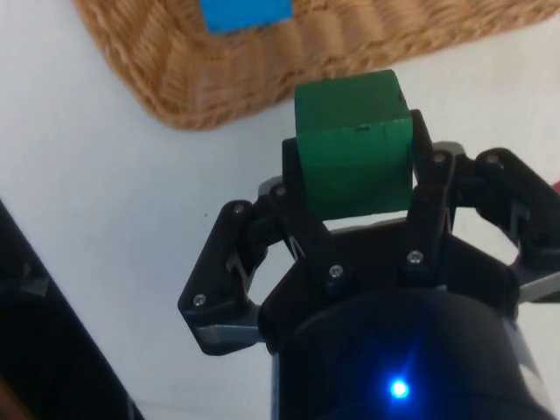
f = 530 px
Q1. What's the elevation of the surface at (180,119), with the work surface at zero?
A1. ~2.5 inches

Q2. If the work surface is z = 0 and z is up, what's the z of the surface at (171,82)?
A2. ~1.8 inches

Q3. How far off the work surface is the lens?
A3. ~14.9 inches

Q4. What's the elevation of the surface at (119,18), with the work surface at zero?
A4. ~2.2 inches

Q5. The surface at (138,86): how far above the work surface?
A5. ~2.6 inches

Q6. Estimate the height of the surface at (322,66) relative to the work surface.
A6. ~2.3 inches

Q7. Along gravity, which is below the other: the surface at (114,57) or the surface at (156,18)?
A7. the surface at (156,18)

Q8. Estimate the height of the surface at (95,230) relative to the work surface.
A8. ~0.0 inches

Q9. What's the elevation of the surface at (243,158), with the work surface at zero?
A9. ~0.0 inches

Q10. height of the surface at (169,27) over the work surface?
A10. ~0.8 inches

